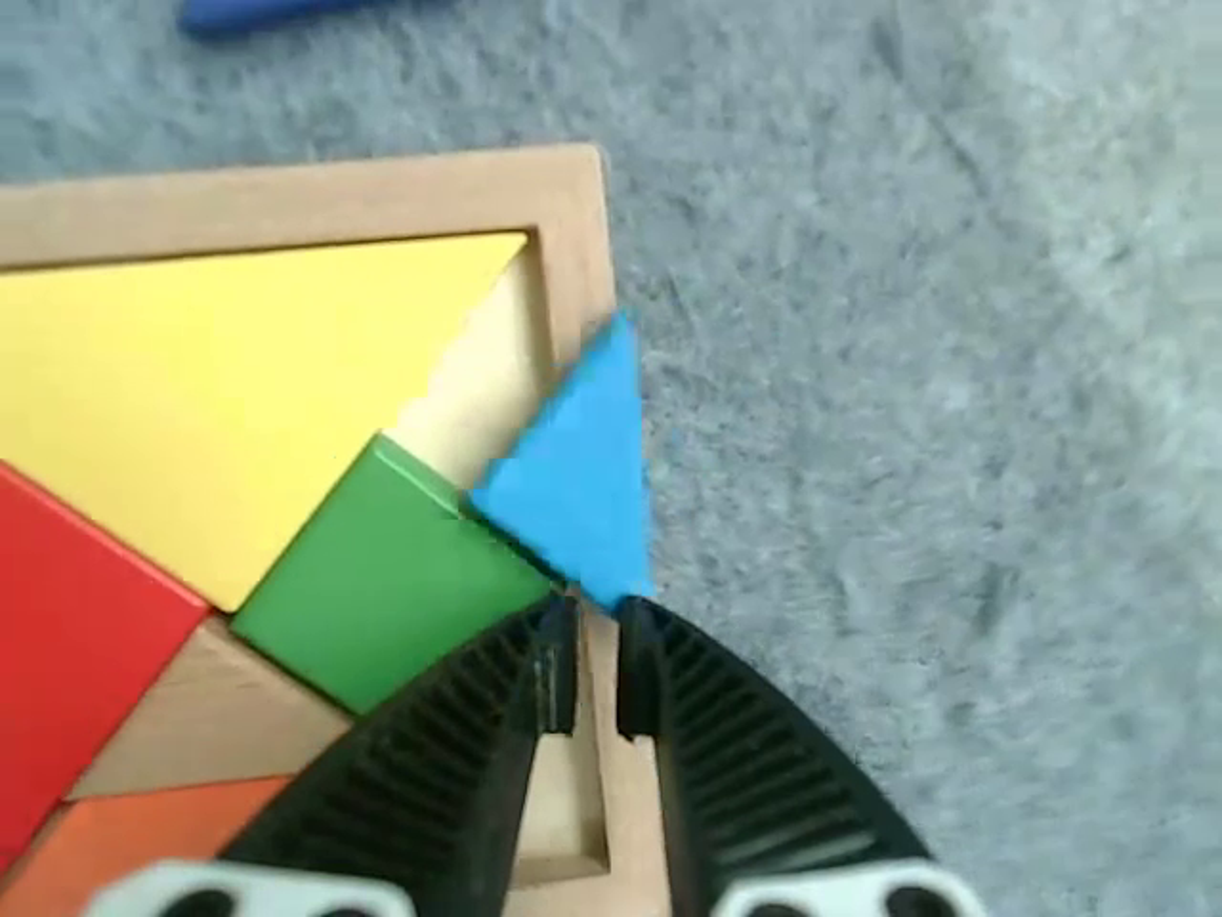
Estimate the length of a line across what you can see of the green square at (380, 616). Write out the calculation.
Physical size ~ 3.5 cm
Edges: (321, 692), (463, 512)
Size in pixels = sqrt((463 - 321)**2 + (692 - 512)**2) = 229 px
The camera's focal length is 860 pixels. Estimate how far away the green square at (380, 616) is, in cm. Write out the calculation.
Distance = focal length * physical size / size in pixels = 860 * 3.5 / 229 = 13.1 cm
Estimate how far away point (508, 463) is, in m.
0.119
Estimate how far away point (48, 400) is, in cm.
11.5
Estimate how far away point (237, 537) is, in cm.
12.2
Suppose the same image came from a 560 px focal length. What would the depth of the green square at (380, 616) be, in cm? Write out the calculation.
Distance = focal length * physical size / size in pixels = 560 * 3.5 / 229 = 8.6 cm
